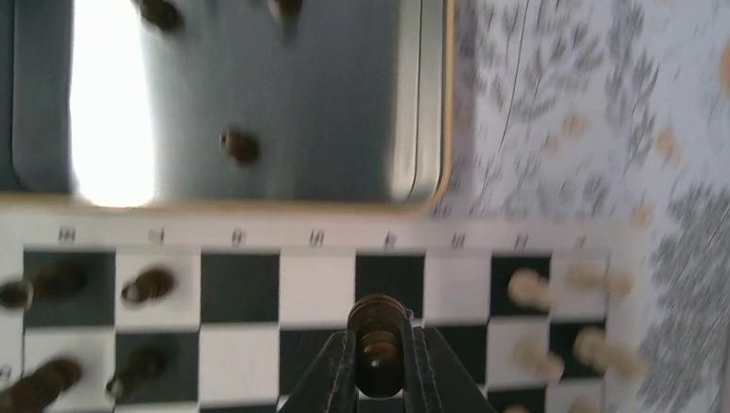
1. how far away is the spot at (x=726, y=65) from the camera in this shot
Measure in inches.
9
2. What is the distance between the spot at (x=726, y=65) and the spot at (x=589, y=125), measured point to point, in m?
0.10
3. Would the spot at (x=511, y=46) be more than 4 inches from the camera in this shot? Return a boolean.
true
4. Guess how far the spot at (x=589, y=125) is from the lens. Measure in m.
0.23
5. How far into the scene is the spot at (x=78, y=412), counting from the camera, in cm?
19
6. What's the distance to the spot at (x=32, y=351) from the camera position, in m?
0.18
